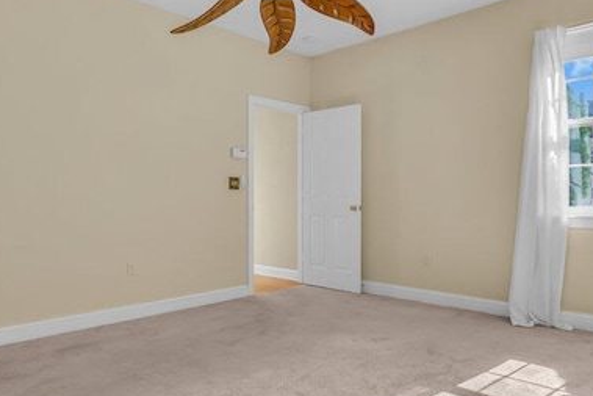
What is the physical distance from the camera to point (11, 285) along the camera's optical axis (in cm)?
336

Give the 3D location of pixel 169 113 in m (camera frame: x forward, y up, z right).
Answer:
(4.35, 0.81, -1.22)

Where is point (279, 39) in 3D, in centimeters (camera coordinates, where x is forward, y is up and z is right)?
(293, 102, -11)

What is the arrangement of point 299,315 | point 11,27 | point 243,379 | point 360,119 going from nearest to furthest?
point 243,379 → point 11,27 → point 299,315 → point 360,119

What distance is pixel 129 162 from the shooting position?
4.05 metres

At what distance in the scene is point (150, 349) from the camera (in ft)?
10.5

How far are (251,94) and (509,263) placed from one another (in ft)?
10.3

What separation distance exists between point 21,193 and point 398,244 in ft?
11.9

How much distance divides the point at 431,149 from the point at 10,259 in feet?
12.8

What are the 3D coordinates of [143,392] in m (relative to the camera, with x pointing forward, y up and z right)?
(2.50, -1.07, -0.85)

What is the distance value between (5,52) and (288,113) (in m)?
3.31

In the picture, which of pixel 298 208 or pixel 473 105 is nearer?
pixel 473 105

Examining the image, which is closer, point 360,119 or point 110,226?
point 110,226

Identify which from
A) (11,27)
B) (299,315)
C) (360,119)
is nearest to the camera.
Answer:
(11,27)

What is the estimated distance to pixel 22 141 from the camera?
3.42m

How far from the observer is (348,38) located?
5.16 metres

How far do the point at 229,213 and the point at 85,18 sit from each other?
7.33 feet

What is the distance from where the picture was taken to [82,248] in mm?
3745

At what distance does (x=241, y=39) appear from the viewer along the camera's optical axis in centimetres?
497

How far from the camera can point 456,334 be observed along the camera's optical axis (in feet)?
11.9

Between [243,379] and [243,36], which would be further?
[243,36]

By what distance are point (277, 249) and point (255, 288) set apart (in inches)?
37.3

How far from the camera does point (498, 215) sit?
14.0 feet
